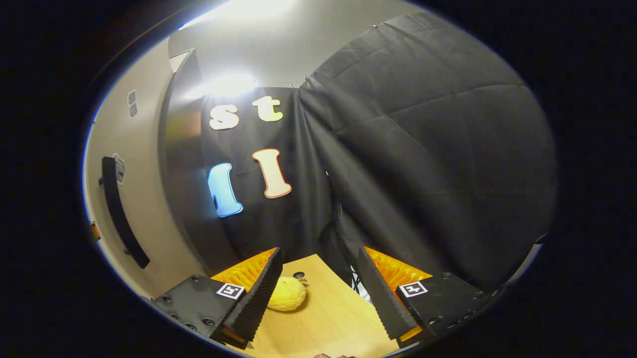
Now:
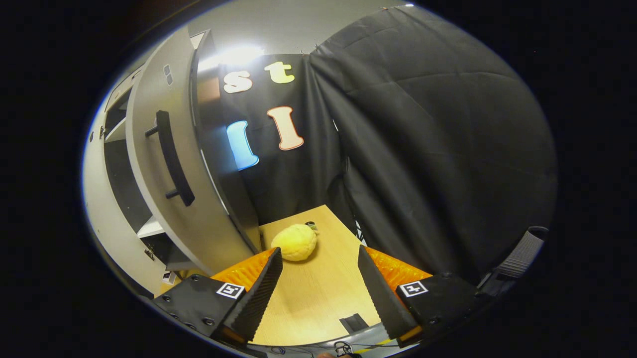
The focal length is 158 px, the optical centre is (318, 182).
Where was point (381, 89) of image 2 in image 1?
[372, 125]
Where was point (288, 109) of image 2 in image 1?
[275, 152]
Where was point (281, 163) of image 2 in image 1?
[268, 212]
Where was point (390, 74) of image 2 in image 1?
[380, 108]
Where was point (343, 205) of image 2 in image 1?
[336, 254]
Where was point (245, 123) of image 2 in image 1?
[229, 166]
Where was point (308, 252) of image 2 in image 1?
[297, 305]
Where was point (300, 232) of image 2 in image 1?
[287, 286]
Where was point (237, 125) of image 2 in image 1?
[220, 168]
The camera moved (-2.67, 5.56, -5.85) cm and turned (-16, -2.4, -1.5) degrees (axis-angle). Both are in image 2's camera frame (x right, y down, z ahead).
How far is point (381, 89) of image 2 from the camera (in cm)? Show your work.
In image 1: (372, 125)
Lens distortion: too large to triangulate
Estimated depth ≈ 57.3 cm
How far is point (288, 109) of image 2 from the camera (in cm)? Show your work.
In image 1: (275, 152)
Lens distortion: too large to triangulate
Estimated depth ≈ 88.8 cm
